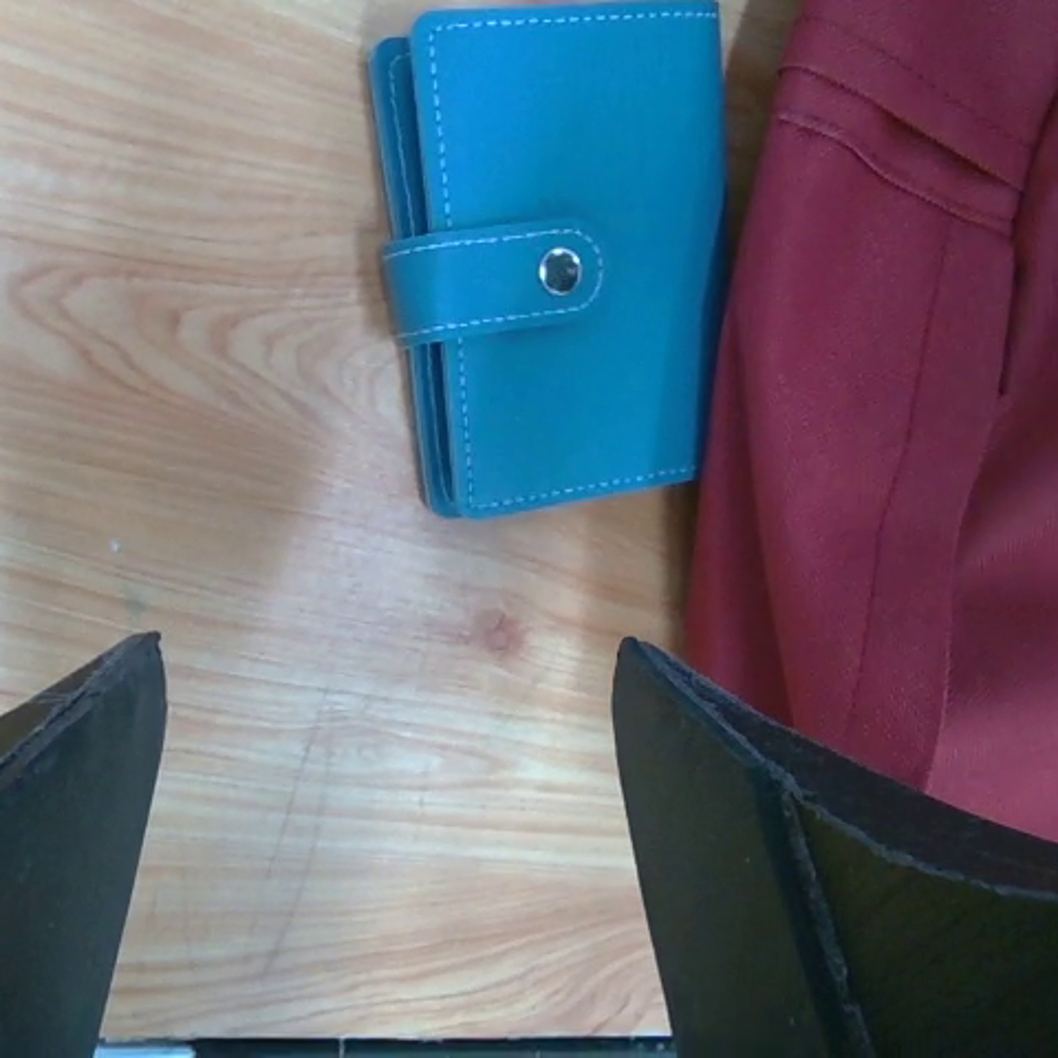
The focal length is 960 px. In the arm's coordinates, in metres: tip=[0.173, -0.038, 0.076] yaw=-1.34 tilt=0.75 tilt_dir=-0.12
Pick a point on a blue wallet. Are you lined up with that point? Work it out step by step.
Blue wallet: at (545, 104)
Where the gripper would land if it went straight down: (290, 554)
Gap right in the picture ≈ 0.049 m
Gap up in the picture ≈ 0.096 m
Picture right, in the arm's axes = (cos(yaw), sin(yaw)) = (cos(-1.34), sin(-1.34)) = (0.229, -0.973)
Picture up, in the arm's axes = (-sin(yaw), cos(yaw)) = (0.973, 0.229)
Move = gap right × picture right + gap up × picture up = 0.049 × (0.229, -0.973) + 0.096 × (0.973, 0.229) = (0.105, -0.026) m
New position = tip + move = (0.173, -0.038) + (0.105, -0.026) = (0.278, -0.064) m
Distance to move = √(0.105² + (-0.026)²) = 0.108 m
Lined up (within 0.02 m)? 0.108 ≥ 0.02, so no
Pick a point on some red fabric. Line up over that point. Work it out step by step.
Red fabric: at (1019, 384)
Where the gripper would land if it went straight down: (290, 554)
Gap right in the picture ≈ 0.144 m
Gap up in the picture ≈ 0.041 m
Picture right, in the arm's axes = (cos(yaw), sin(yaw)) = (cos(-1.34), sin(-1.34)) = (0.229, -0.973)
Picture up, in the arm's axes = (-sin(yaw), cos(yaw)) = (0.973, 0.229)
Move = gap right × picture right + gap up × picture up = 0.144 × (0.229, -0.973) + 0.041 × (0.973, 0.229) = (0.073, -0.131) m
New position = tip + move = (0.173, -0.038) + (0.073, -0.131) = (0.246, -0.169) m
Distance to move = √(0.073² + (-0.131)²) = 0.150 m
Lined up already (within 0.02 m)? 0.150 ≥ 0.02, so no
